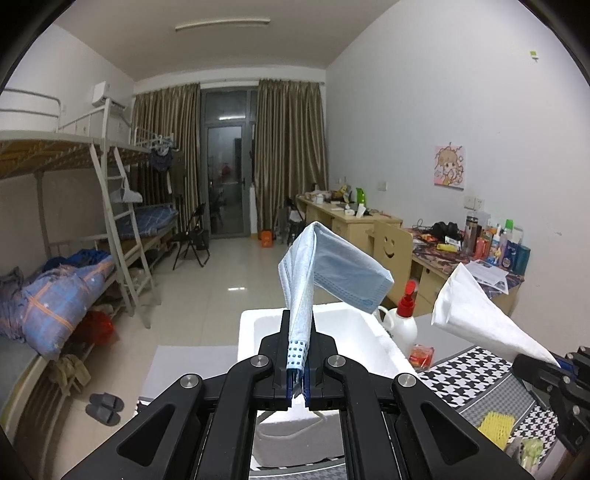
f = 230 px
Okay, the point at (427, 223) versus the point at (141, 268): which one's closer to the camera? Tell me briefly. The point at (427, 223) is the nearer one.
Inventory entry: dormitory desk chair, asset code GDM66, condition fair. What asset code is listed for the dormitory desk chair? The asset code listed for the dormitory desk chair is GDM66.
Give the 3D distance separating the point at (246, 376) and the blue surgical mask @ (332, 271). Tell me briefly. Just about 0.10 meters.
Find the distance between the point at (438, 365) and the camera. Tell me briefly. The camera is 0.36 meters from the point at (438, 365).
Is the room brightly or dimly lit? Fairly brightly lit
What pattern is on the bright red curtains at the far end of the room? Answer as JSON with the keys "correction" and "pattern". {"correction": "The curtains are not bright red; they are a dull olive-brown.", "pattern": "vertical stripes or folds"}
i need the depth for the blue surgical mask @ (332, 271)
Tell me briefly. That's 0.15 meters.
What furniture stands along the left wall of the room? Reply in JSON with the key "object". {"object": "bunk beds"}
